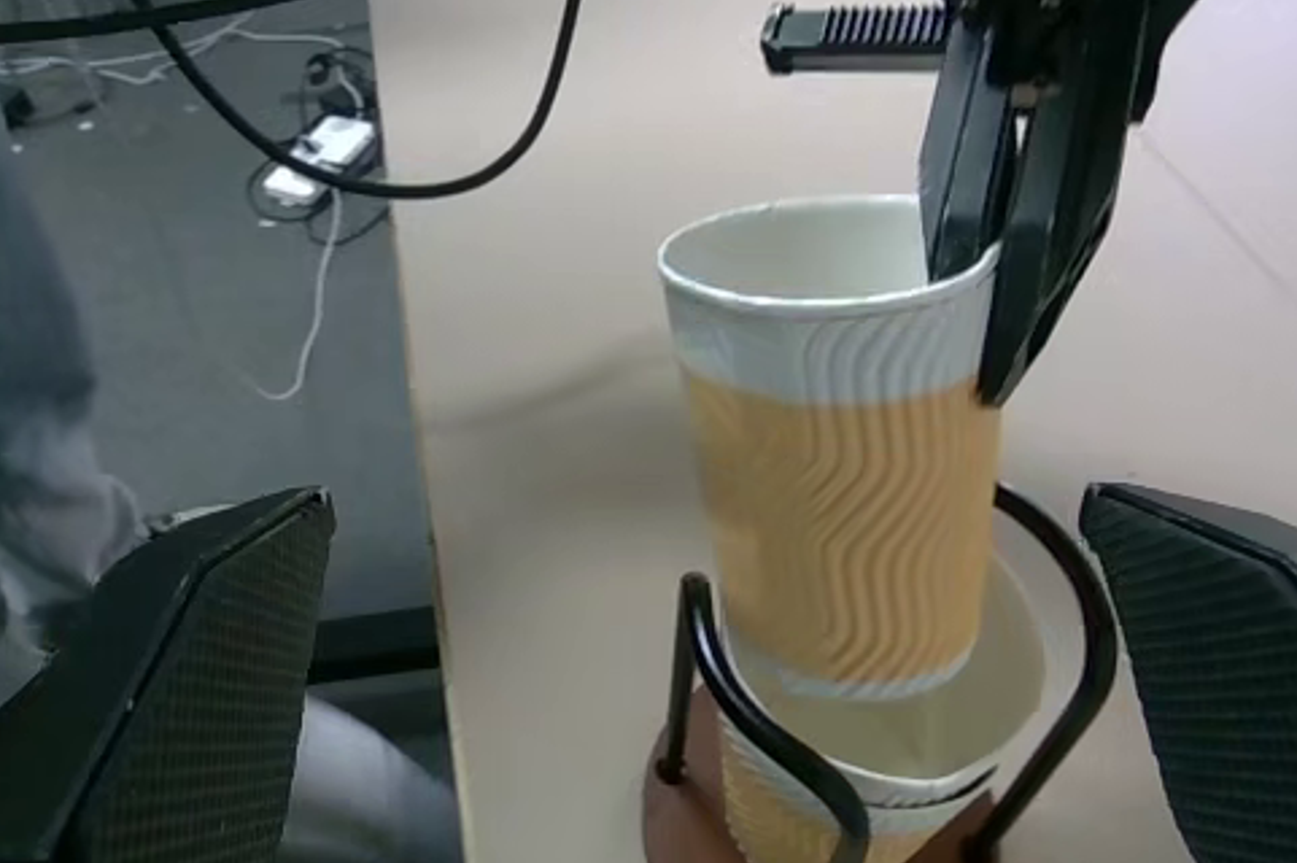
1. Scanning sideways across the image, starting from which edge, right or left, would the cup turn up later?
Left
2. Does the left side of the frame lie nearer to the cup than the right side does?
No
